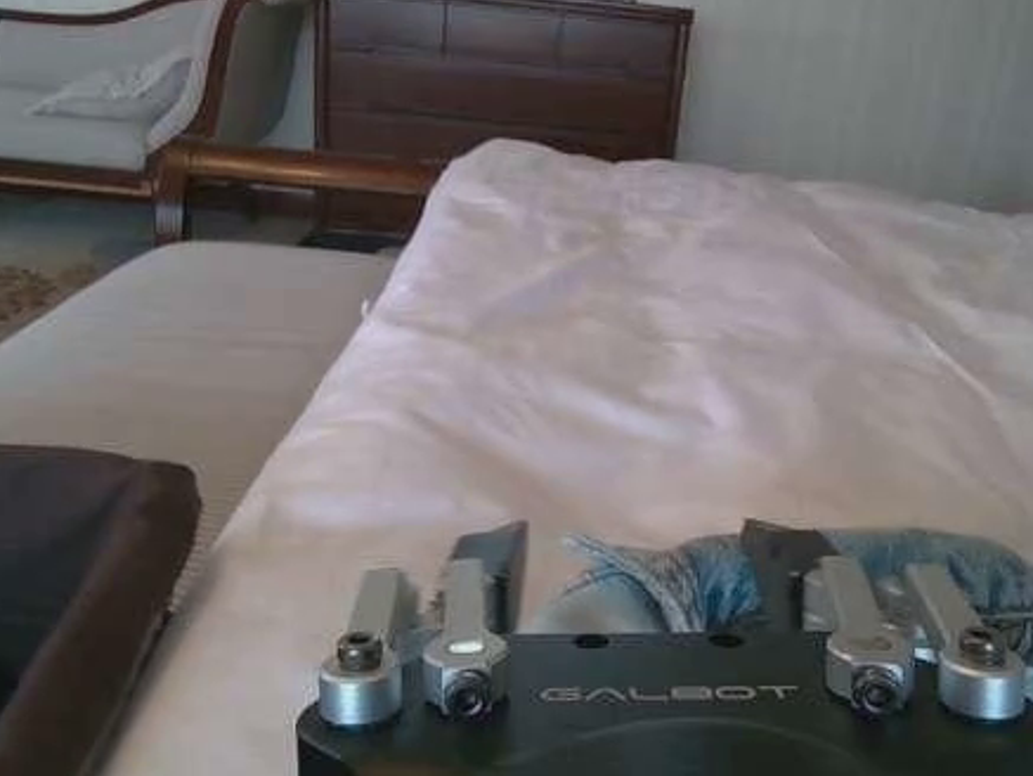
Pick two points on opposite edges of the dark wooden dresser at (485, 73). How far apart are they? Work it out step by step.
Actual span ~ 113.5 cm
Endpoints: (318, 64), (682, 85)
Apparent span = sqrt((682 - 318)**2 + (85 - 64)**2) = 365 px
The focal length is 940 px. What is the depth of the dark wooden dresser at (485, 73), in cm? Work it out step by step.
Depth = focal length * actual span / apparent span = 940 * 113.5 / 365 = 292.3 cm
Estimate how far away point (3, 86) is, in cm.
310.9
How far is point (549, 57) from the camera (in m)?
2.915
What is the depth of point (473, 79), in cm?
291.9
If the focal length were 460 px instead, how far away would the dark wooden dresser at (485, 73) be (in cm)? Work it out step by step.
Depth = focal length * actual span / apparent span = 460 * 113.5 / 365 = 143.0 cm
